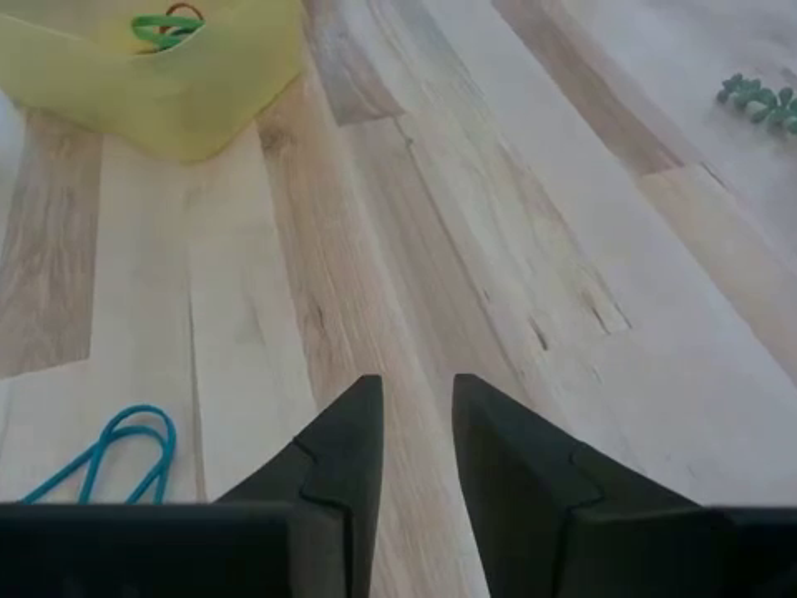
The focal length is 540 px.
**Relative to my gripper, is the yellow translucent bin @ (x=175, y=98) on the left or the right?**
Left.

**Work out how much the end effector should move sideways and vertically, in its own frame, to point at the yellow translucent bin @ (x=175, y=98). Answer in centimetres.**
The sideways and vertical offset from the gripper's axis to the yellow translucent bin @ (x=175, y=98) is 11 cm left and 6 cm up.

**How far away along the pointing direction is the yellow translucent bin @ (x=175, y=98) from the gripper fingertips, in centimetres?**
The yellow translucent bin @ (x=175, y=98) is 19 cm ahead.

